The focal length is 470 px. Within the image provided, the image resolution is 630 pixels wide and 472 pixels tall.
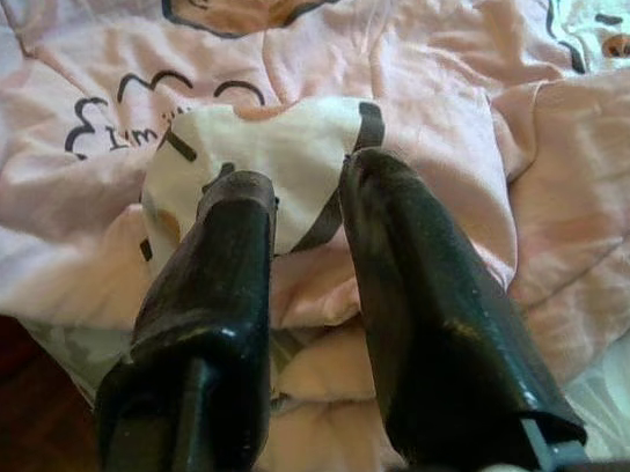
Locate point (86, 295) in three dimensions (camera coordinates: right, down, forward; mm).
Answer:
(-121, 31, 239)

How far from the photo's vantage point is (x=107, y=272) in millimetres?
242

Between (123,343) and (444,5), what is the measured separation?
36.3 cm

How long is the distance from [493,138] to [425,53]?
0.570ft

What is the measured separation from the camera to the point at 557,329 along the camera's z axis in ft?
0.718

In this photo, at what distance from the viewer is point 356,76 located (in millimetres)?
350

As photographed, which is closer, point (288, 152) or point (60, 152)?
point (288, 152)

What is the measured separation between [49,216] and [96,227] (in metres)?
0.025

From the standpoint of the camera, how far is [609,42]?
0.394m

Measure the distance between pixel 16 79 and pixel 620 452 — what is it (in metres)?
0.403

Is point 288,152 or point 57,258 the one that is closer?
point 288,152

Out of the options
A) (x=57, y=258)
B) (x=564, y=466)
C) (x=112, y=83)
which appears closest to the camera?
(x=564, y=466)

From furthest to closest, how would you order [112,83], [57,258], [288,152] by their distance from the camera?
[112,83] → [57,258] → [288,152]

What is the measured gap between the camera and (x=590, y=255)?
217mm

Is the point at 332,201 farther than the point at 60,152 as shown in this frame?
No

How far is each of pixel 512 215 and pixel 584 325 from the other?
62 mm

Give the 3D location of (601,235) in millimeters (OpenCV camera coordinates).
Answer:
(132, 0, 217)

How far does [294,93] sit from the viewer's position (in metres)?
0.332

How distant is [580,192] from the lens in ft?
0.727

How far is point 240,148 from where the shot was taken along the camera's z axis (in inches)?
7.59

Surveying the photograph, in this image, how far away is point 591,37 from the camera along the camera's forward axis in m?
0.395

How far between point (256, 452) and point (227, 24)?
35.1 cm

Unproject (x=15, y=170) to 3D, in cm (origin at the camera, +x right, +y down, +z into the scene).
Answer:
(-16.3, -3.6, 24.6)
